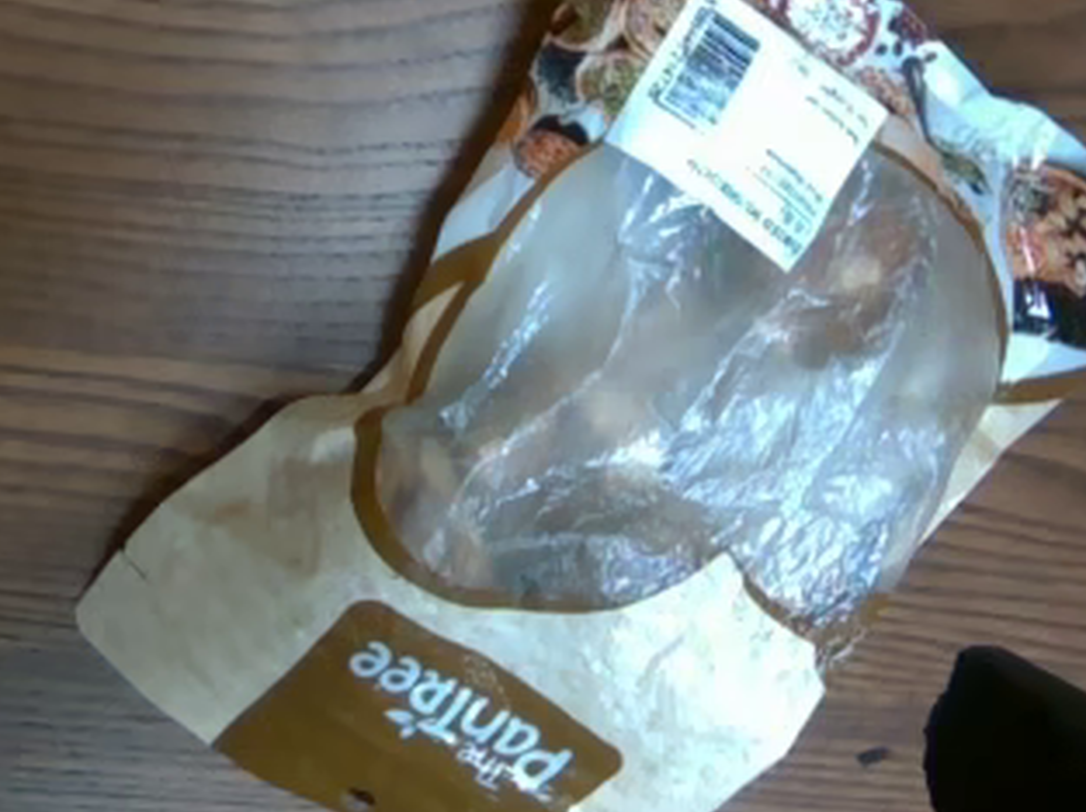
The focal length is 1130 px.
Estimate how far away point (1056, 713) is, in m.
0.080
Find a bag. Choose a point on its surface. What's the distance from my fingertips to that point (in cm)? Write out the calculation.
Where the fingertips would meet: at (376, 697), depth ≈ 9.5 cm
Bag: at (494, 605), depth ≈ 22.1 cm
Ahead = object depth - fingertip depth = 22.1 - 9.5 = 12.6 cm
Right of the fingertips ≈ 2.2 cm
Down from the fingertips ≈ 2.6 cm
Distance = √(ahead² + right² + down²) = √(12.6² + 2.2² + 2.6²) = 13.1 cm
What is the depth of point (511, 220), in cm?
22.5
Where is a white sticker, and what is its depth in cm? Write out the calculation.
Location: (747, 123)
Edge pixels: (657, 56), (839, 190)
Span in the image = √((839 - 657)² + (190 - 56)²) = 226 px
Real span ≈ 4.4 cm
Distance = focal length × real span / span in the image = 1130 × 4.4 / 226 = 22.0 cm
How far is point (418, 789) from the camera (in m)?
0.241
